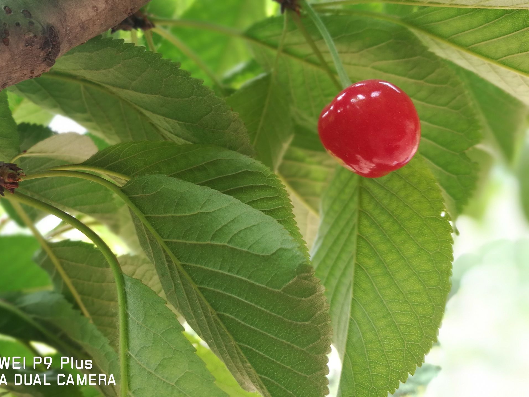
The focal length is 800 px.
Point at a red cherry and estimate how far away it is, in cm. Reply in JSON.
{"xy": [370, 128], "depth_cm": 16.3}
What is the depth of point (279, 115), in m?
0.203
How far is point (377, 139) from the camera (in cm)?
16.3
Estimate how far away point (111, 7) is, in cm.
15.9
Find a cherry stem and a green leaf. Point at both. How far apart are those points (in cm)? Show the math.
Cherry stem: pixel (328, 44), depth ≈ 18.4 cm
Green leaf: pixel (143, 95), depth ≈ 17.1 cm
Difference across the image ≈ 4.3 cm
Depth difference = 18.4 - 17.1 = 1.3 cm
Distance = √(difference across the image² + depth difference²) = √(4.3² + 1.3²) = 4.5 cm
